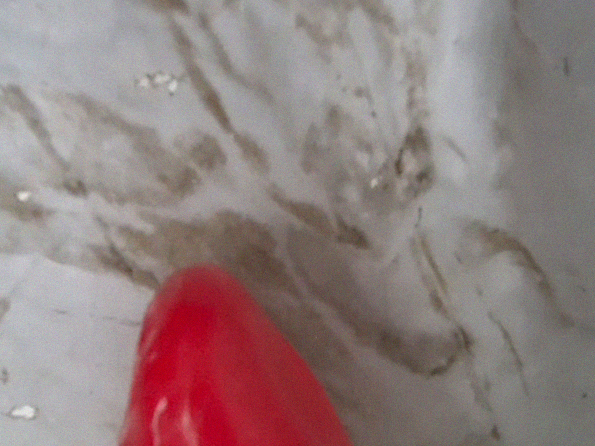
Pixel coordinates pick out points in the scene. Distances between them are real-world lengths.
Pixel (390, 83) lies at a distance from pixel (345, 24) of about 1.2 cm.
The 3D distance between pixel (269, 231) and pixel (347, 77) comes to 2.8 cm.
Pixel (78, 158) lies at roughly 10.0 cm from the camera.
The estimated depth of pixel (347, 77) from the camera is 10.6 cm.
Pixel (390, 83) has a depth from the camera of 10.8 cm.
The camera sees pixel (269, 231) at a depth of 10.9 cm.
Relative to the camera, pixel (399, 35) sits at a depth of 10.6 cm.
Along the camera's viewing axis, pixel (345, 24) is 10.4 cm out.
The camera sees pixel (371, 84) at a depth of 10.7 cm.
